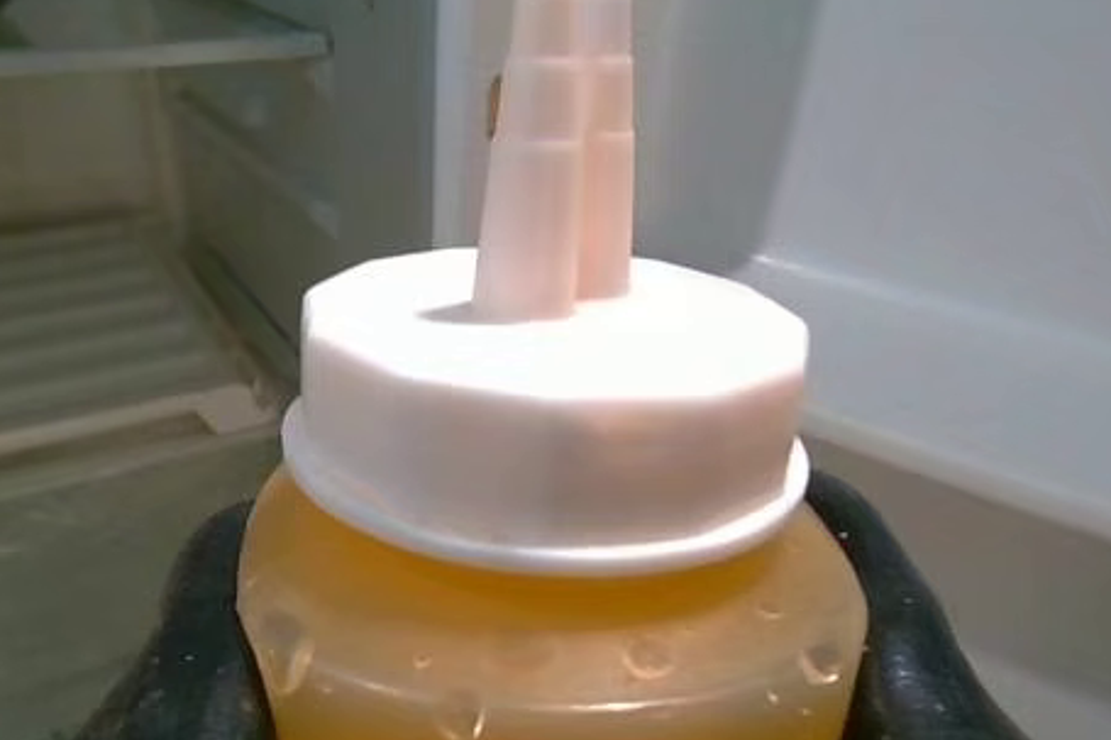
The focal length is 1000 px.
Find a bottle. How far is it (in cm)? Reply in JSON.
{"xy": [553, 611], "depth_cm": 6.0}
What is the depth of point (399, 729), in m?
0.058
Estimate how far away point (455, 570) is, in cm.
6.1
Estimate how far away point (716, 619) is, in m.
0.061
